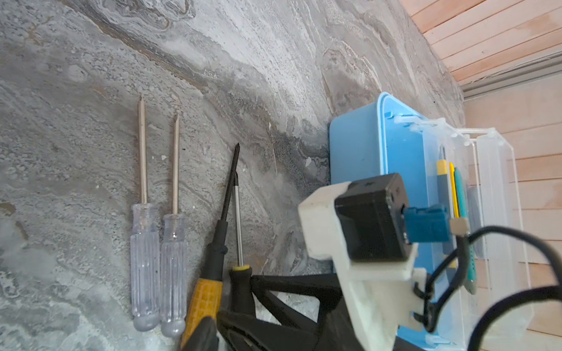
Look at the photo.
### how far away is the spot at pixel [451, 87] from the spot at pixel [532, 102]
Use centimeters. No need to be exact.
22cm

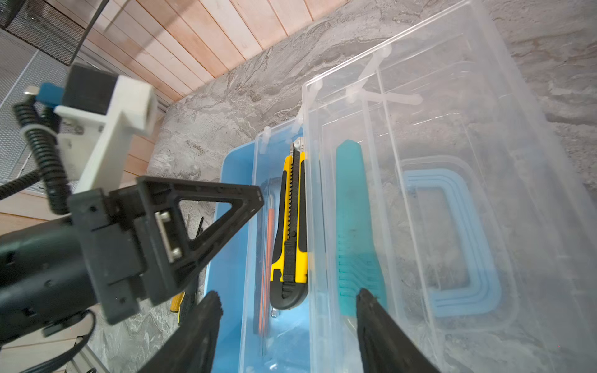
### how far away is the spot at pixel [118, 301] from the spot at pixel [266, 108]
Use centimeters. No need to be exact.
38cm

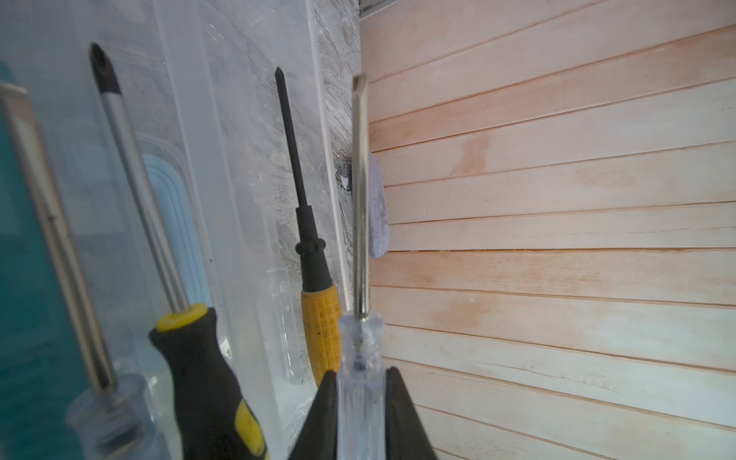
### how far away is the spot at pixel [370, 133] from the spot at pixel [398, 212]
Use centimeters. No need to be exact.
16cm

